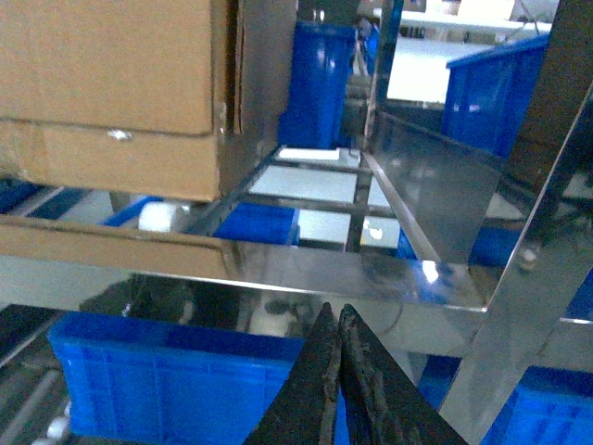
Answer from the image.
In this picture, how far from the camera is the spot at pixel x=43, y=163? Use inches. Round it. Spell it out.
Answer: ten inches
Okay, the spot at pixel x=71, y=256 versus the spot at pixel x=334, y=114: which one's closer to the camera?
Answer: the spot at pixel x=71, y=256
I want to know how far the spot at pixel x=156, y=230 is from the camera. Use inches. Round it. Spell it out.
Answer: ten inches
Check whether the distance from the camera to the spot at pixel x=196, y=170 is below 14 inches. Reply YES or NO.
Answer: YES
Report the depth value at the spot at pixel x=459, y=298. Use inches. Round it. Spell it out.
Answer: eight inches
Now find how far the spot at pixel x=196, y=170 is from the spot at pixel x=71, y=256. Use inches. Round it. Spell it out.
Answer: four inches
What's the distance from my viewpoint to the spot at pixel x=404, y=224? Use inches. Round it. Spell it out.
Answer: sixteen inches
